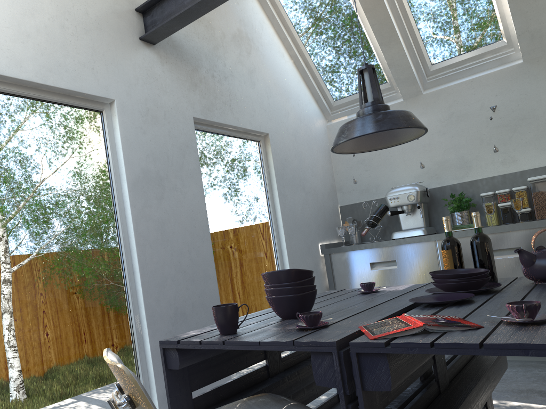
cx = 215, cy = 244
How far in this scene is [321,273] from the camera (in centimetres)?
448

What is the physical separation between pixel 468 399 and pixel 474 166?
3.00 meters

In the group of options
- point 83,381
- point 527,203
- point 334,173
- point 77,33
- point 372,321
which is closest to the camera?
point 372,321

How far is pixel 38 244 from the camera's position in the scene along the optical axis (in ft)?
7.94

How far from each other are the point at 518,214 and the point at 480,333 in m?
3.19

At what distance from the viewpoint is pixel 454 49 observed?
4.12 m

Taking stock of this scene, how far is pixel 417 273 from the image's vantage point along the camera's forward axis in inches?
156

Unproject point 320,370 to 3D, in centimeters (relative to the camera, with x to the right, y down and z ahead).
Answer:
(31, 38, 141)

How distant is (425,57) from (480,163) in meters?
1.08

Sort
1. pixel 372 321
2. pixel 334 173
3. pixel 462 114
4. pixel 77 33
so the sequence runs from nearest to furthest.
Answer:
pixel 372 321 → pixel 77 33 → pixel 462 114 → pixel 334 173

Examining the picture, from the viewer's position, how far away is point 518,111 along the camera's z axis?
389cm

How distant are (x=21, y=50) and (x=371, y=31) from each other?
10.2ft

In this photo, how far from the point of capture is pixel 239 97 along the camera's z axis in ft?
12.6

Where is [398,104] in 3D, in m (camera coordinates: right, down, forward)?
(1.78, -1.35, 4.51)

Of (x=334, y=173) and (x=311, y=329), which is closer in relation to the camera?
(x=311, y=329)

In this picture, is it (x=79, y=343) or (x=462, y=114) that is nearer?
(x=79, y=343)

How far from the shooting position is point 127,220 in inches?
111

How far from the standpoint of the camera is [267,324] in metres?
1.88

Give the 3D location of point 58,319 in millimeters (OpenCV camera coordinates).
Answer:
(-828, 394, 2449)

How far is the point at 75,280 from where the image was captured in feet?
8.39

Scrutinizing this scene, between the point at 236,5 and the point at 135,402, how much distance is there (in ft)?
12.0

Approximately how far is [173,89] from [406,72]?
2329 mm

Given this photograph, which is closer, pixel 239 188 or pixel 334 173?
pixel 239 188
